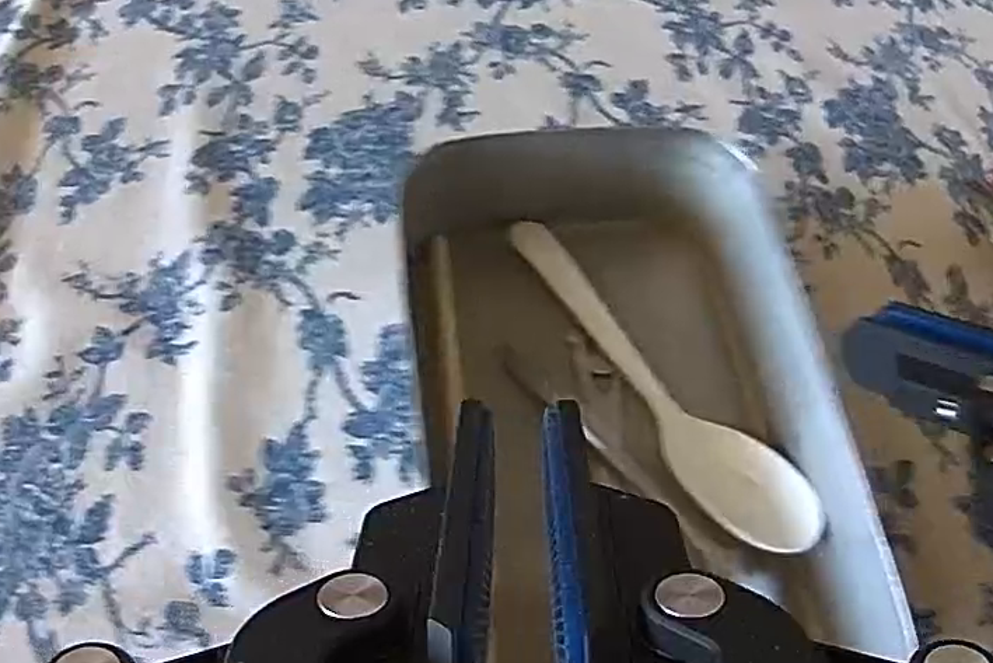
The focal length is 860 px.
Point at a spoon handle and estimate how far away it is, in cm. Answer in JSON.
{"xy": [525, 237], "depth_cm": 31.7}
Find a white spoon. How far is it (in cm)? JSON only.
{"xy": [744, 484], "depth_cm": 25.7}
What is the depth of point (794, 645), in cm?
7.0
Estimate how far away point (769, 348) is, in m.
0.282
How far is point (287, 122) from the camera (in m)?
0.354
